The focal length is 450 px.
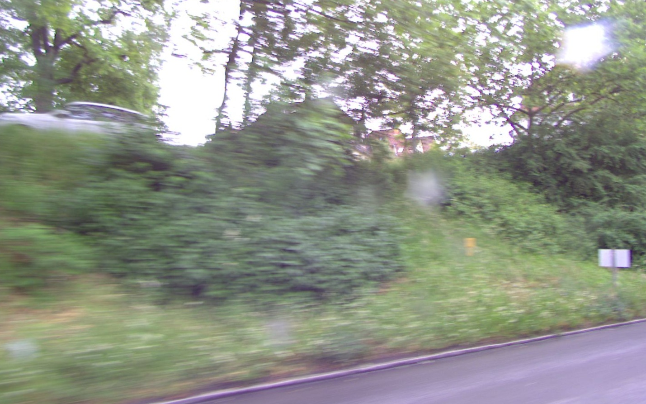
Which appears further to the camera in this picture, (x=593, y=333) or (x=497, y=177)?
(x=497, y=177)

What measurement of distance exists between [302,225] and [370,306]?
169cm

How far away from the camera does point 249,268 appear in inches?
253

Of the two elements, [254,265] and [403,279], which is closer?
[254,265]

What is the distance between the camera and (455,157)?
1583 cm

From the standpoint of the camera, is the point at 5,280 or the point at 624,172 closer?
the point at 5,280

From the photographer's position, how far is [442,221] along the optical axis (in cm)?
1282

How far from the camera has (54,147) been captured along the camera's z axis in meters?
9.28

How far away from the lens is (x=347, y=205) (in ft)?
33.9

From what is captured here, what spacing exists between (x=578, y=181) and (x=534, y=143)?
2025 mm

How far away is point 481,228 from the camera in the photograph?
13.5 meters

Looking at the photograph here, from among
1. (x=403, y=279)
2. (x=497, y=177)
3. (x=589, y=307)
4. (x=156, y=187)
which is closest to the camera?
(x=156, y=187)

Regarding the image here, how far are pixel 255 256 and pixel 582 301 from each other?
279 inches

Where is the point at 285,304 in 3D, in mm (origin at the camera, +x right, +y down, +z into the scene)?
(-539, 1427, 6345)

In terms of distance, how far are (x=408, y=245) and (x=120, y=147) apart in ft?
19.7

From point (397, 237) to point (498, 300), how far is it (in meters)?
3.00

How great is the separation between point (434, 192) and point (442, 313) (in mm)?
7947

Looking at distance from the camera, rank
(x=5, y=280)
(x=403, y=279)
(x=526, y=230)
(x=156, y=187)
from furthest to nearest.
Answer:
(x=526, y=230) > (x=403, y=279) > (x=156, y=187) > (x=5, y=280)

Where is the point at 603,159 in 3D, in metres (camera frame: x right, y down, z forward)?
(9.96, -1.44, 16.92)

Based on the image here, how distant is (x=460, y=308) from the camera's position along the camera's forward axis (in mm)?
7873

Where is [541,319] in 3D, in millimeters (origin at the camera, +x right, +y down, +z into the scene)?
(3979, 2082, 8398)

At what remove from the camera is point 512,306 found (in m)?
8.20

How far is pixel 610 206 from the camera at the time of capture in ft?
46.9
